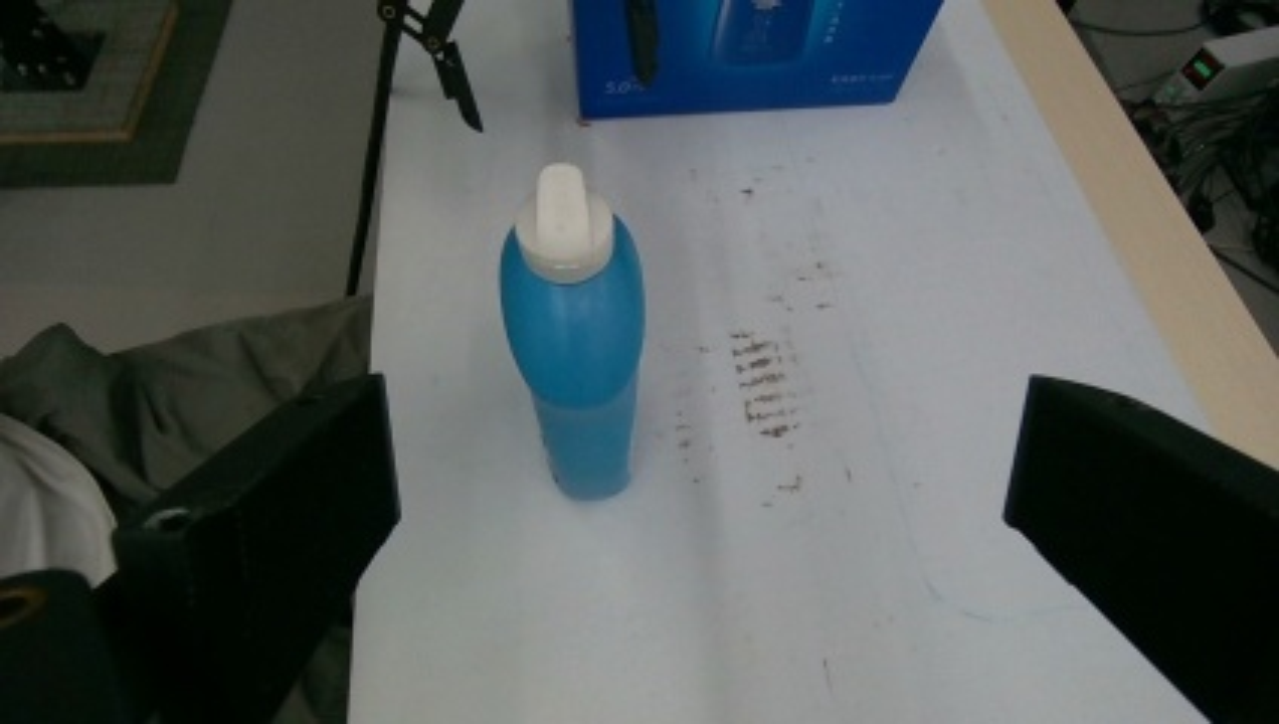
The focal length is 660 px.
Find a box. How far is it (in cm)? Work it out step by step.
Pixel: (677, 55)
Opposite edges: (577, 60), (912, 60)
Size in pixels = 912 - 577 = 335 px
Real size ≈ 24.3 cm
Depth = focal length * real size / size in pixels = 660 * 24.3 / 335 = 47.9 cm
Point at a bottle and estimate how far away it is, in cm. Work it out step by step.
Pixel: (571, 260)
Opposite edges: (508, 331), (644, 331)
Size in pixels = 644 - 508 = 136 px
Real size ≈ 4.8 cm
Depth = focal length * real size / size in pixels = 660 * 4.8 / 136 = 23.3 cm
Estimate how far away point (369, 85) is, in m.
1.398
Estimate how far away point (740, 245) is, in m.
0.448
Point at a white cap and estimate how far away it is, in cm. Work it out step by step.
Pixel: (565, 215)
Opposite edges: (564, 164), (564, 282)
Size in pixels = 282 - 164 = 118 px
Real size ≈ 3.8 cm
Depth = focal length * real size / size in pixels = 660 * 3.8 / 118 = 21.3 cm
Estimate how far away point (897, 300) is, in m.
0.431
